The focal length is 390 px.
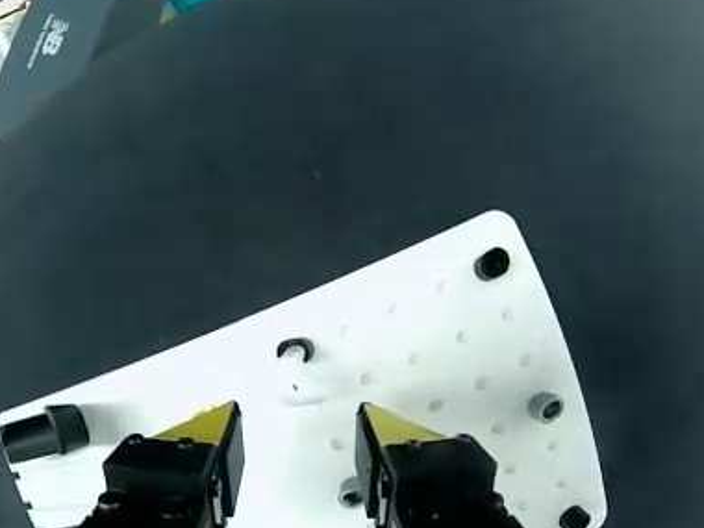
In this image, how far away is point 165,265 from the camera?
6.45 inches

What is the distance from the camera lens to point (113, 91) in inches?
7.25

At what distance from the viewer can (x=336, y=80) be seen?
17.4 centimetres

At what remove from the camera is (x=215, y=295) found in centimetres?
16.0

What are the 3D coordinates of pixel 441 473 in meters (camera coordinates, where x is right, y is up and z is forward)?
(0.021, -0.046, 0.076)

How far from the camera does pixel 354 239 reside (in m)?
0.160

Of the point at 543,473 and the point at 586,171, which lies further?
the point at 586,171

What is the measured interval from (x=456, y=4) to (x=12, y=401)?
1.147 feet

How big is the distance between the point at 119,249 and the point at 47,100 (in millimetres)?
143

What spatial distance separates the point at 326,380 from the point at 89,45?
502mm

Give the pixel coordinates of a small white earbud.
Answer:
(302,384)

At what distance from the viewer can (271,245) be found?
16.2cm

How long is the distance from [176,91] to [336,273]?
13.1cm

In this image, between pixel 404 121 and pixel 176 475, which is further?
pixel 404 121

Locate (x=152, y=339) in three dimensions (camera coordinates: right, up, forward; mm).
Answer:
(-89, -35, 158)

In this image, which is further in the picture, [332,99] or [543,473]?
[332,99]

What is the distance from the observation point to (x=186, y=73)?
181 mm

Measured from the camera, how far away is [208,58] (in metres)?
0.182
